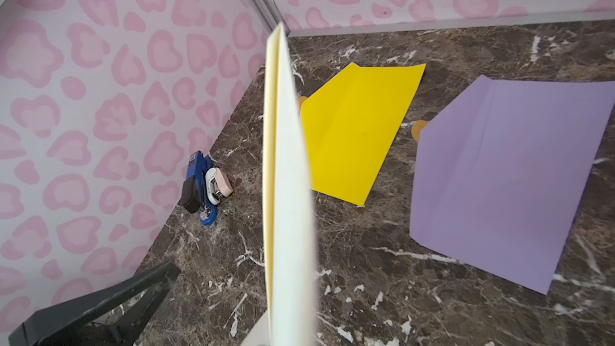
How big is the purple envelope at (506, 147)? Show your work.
Physical size: about 21.8 cm
Edge pixels: (466, 263), (530, 81)
Size in pixels = sqrt((530 - 466)^2 + (263 - 81)^2) = 193 px
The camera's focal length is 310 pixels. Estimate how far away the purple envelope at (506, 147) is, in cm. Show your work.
Distance from the camera = focal length * physical size / size in pixels = 310 * 21.8 / 193 = 35.0 cm
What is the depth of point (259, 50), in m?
0.732
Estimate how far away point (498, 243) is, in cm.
31.1
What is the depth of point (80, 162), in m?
0.555
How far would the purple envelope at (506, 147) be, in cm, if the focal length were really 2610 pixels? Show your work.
Distance from the camera = focal length * physical size / size in pixels = 2610 * 21.8 / 193 = 294.8 cm
